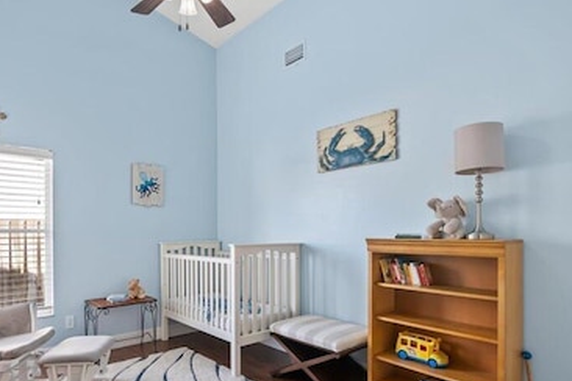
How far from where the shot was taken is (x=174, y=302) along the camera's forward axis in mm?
3706

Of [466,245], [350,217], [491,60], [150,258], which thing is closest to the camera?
[466,245]

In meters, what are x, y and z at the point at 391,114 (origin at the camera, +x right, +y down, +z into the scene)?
(0.76, -0.54, 2.98)

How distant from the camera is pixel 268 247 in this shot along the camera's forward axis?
321 cm

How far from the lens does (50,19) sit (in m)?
3.54

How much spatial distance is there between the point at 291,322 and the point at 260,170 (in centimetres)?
171

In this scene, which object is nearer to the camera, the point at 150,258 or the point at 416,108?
the point at 416,108

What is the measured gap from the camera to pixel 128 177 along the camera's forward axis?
3.89m

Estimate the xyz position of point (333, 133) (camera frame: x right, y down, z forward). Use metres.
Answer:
(0.38, -0.46, 3.36)

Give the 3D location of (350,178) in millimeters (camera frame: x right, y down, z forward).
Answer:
(510, -71, 3207)

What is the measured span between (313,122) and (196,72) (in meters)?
1.84

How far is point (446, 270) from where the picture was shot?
99.2 inches

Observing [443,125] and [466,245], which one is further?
[443,125]

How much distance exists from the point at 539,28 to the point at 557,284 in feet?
4.64

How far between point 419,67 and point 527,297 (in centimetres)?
165

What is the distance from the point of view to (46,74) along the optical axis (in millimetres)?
3447

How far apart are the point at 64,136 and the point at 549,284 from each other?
3946 mm

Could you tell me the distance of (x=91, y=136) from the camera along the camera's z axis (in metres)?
3.67

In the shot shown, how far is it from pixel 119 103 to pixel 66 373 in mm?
2691

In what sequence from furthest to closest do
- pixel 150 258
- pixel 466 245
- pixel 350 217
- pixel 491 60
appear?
pixel 150 258, pixel 350 217, pixel 491 60, pixel 466 245

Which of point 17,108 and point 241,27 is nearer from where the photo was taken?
point 17,108

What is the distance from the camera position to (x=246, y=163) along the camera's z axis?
423cm

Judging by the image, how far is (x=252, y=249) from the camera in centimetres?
308
